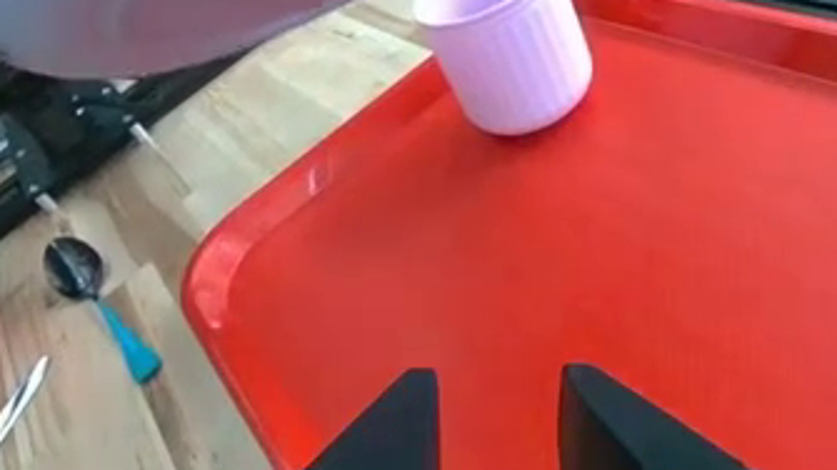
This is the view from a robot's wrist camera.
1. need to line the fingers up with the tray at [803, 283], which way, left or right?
right
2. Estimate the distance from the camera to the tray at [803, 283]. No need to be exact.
34 cm
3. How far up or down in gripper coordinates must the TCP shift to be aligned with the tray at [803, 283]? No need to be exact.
down: 7 cm
